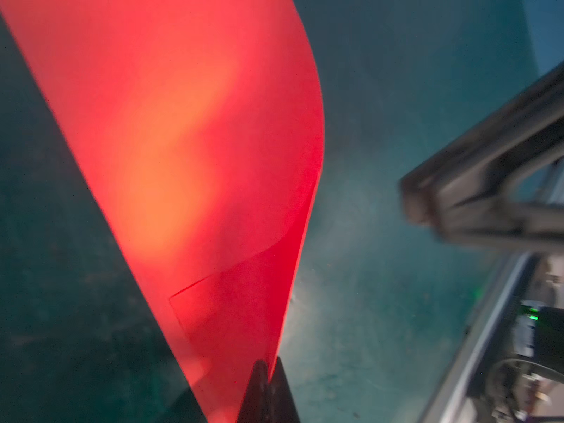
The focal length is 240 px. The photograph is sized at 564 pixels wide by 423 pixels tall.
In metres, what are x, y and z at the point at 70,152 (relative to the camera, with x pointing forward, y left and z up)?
(0.075, 0.071, 0.018)

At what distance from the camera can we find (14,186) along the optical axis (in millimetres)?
68

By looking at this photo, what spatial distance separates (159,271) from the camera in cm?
8.7

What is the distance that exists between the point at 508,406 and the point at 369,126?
0.877ft

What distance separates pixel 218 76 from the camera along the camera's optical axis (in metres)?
0.10

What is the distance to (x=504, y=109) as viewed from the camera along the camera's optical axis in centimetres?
7.0

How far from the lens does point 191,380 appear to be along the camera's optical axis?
0.298 feet

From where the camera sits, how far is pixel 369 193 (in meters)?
0.15

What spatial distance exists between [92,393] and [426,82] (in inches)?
10.08

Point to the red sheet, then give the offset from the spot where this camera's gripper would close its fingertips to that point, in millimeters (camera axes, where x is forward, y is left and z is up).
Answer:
(188,146), offset (0, 31, 78)

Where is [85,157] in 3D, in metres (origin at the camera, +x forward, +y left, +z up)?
(0.077, 0.067, 0.017)

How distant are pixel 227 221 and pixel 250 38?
3.06 inches

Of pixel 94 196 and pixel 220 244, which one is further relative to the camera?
pixel 220 244

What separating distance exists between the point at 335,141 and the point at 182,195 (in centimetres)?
8.9

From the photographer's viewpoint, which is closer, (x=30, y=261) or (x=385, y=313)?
(x=30, y=261)

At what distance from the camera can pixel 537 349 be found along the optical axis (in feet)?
0.74

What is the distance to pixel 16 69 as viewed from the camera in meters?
0.07

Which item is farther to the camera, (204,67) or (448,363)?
(448,363)
